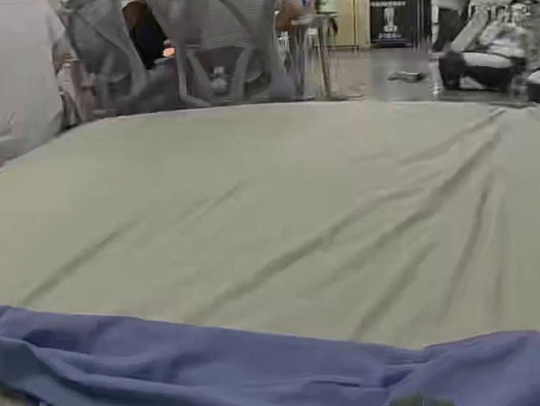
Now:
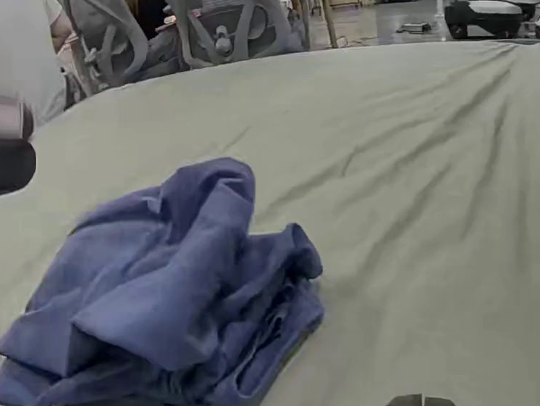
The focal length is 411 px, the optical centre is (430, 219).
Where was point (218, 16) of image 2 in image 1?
[217, 56]
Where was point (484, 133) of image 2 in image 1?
[468, 210]
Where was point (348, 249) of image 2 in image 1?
[332, 327]
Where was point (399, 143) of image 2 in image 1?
[385, 215]
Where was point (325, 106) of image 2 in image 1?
[315, 167]
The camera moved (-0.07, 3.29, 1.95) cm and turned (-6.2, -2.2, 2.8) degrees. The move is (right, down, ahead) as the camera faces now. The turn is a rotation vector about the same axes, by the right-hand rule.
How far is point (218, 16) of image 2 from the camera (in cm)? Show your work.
Same point in image 1: (217, 56)
Lens distortion: too large to triangulate
Estimated depth ≈ 127.7 cm
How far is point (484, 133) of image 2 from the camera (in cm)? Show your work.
Same point in image 1: (468, 210)
Lens distortion: small
Corrected for the turn = (468, 210) rotated by (6.2, 2.2, -2.8) degrees = (483, 163)
Parallax in y = 163 − 133 = 30 px
Pixels from centre = 163 − 219 = -56 px
Depth = (focal length × move down − pixels from centre × move ahead) ÷ parallax = (411 × 3.29 − (-56) × 1.95) ÷ 30 = (1352.19 − (-109.2)) ÷ 30 = 1461.39 ÷ 30 = 48.7 cm
